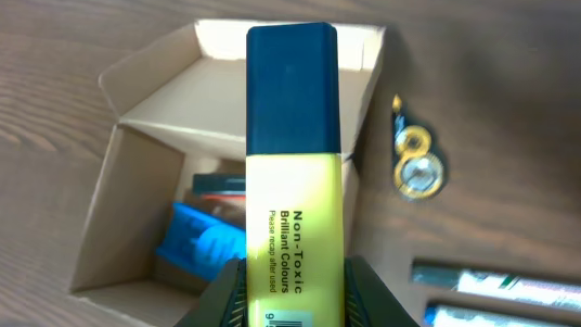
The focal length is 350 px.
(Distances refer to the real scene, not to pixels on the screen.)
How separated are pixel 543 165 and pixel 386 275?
6.40 inches

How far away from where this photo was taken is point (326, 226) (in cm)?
8.1

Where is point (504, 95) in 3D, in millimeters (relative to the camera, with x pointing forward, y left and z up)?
(309, -194, 62)

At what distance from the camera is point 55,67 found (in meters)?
0.460

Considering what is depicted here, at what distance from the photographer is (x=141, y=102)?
311 millimetres

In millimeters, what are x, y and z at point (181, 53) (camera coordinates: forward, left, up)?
(356, 110, 111)

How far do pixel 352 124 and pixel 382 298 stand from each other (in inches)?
7.49

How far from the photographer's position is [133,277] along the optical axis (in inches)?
13.11

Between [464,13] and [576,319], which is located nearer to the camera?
[576,319]

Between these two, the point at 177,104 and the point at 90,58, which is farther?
the point at 90,58

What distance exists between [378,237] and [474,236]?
0.259 feet

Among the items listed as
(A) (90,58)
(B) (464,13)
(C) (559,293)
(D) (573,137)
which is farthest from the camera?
(A) (90,58)

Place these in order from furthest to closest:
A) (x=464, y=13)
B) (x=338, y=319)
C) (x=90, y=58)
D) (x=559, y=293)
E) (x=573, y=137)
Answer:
1. (x=90, y=58)
2. (x=464, y=13)
3. (x=573, y=137)
4. (x=559, y=293)
5. (x=338, y=319)

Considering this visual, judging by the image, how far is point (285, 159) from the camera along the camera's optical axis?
83mm

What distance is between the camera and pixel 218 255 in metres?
0.317

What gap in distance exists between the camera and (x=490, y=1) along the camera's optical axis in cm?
33.0

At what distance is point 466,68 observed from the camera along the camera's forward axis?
0.323 meters

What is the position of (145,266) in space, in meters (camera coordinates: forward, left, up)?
(0.347, 0.140, -0.100)

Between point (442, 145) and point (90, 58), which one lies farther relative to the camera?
point (90, 58)

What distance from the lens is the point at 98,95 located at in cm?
43.1

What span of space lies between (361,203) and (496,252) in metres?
0.117

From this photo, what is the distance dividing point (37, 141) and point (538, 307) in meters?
0.553
